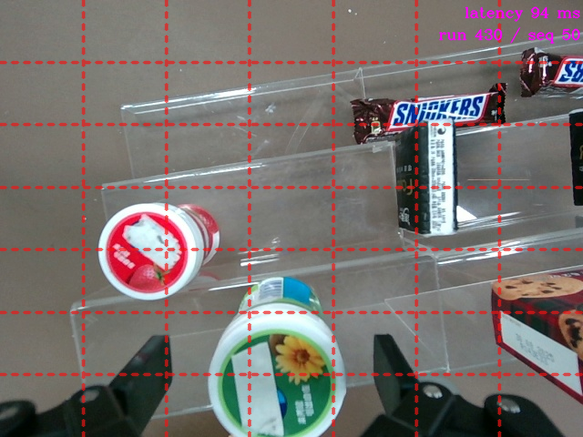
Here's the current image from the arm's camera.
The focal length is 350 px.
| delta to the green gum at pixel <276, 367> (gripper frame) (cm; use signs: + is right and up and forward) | [+0.2, -0.2, -2.0] |
